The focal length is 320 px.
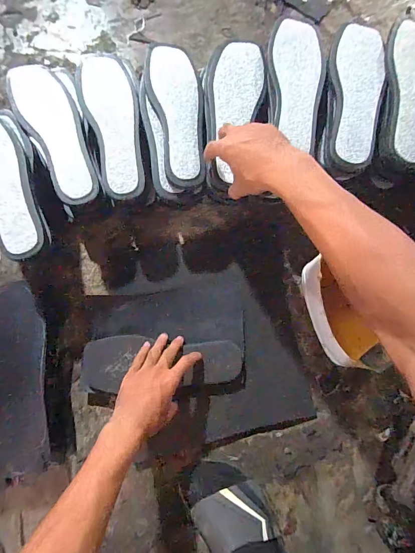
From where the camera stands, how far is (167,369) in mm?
478

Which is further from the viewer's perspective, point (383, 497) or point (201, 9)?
point (201, 9)

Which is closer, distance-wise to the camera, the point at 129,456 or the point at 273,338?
the point at 129,456

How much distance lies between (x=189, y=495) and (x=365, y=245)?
17.44 inches

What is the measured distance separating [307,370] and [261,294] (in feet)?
0.513

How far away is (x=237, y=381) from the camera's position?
562 mm

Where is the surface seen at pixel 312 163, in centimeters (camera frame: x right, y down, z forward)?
(11.6, -12.5, 35.7)

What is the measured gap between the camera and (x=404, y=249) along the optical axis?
0.897ft

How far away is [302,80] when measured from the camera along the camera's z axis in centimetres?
50.8

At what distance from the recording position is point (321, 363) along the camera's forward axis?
0.572 m

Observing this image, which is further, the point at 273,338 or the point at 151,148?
the point at 273,338

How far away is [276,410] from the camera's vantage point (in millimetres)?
559

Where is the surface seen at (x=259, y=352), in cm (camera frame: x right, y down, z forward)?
(9.3, 13.5, 57.6)

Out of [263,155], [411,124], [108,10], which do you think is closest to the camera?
[263,155]

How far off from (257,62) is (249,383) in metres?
0.533

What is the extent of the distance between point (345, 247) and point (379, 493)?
466 millimetres

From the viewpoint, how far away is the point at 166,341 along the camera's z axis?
1.772ft

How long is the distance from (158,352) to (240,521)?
26.8 cm

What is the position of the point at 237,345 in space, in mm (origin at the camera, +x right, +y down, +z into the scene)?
(53, 122, 571)

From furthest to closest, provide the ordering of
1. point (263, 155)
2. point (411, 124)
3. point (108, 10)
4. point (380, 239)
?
point (108, 10)
point (411, 124)
point (263, 155)
point (380, 239)

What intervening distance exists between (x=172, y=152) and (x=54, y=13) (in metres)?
0.504

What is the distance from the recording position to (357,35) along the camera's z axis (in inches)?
20.64

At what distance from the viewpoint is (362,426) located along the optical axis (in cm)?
54.4
